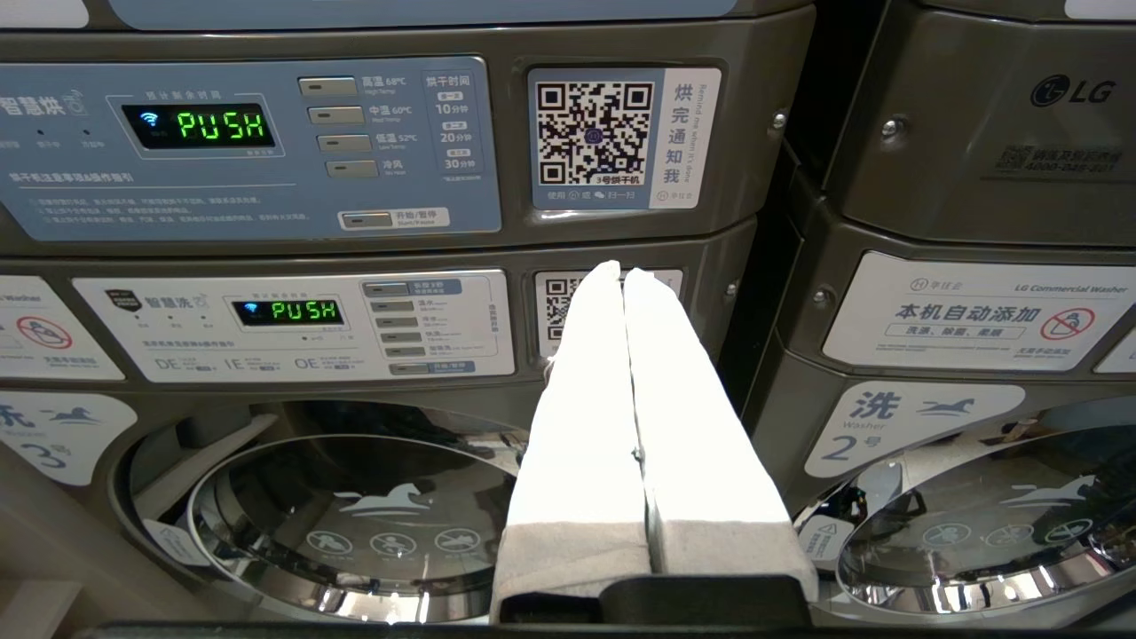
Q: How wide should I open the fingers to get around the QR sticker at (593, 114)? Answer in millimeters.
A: 61 millimeters
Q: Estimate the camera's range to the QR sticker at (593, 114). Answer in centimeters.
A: 30.8 centimeters
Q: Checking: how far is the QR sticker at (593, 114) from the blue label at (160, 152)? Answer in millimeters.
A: 229 millimeters
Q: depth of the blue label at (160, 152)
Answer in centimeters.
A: 30.7 centimeters
